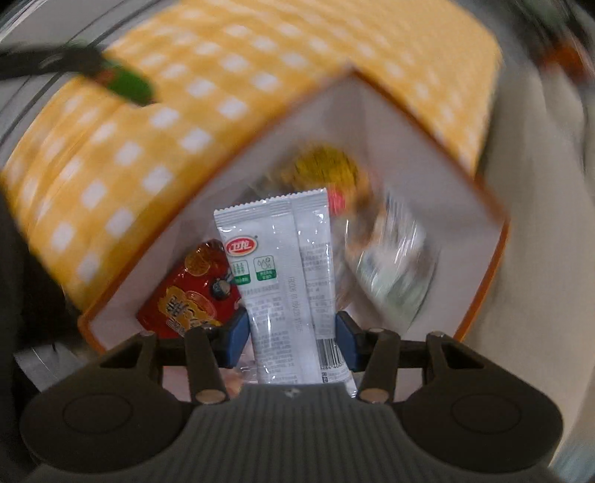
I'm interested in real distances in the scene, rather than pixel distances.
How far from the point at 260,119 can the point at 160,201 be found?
138 millimetres

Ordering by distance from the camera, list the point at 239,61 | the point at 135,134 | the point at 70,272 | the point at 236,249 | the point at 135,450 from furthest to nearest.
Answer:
the point at 239,61 → the point at 135,134 → the point at 70,272 → the point at 236,249 → the point at 135,450

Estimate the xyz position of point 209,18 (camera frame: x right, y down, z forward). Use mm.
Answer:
(-130, -354, 300)

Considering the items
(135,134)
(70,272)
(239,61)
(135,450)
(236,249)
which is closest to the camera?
(135,450)

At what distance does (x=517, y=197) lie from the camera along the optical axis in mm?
442

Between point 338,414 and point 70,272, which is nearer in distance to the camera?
point 338,414

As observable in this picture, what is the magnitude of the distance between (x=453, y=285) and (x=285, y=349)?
195mm

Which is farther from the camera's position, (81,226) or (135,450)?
(81,226)

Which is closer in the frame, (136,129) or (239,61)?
(136,129)

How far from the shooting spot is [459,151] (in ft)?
1.067

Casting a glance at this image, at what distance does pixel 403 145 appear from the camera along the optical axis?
25.4 centimetres

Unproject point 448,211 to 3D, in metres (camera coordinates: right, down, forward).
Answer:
(0.174, -0.044, 0.279)

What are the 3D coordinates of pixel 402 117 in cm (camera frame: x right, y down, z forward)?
(10.2, -12.4, 22.7)

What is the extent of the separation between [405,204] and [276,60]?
244 millimetres

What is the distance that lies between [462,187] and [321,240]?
0.653ft

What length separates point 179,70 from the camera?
0.908 feet

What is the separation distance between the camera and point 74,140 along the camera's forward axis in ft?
0.785

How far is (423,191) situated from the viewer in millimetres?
284

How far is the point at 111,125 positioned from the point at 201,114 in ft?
0.372

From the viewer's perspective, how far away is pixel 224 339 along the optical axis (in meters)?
0.097

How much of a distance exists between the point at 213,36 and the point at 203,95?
12.1 centimetres

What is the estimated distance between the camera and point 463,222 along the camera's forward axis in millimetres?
272

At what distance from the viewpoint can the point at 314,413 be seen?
49 millimetres
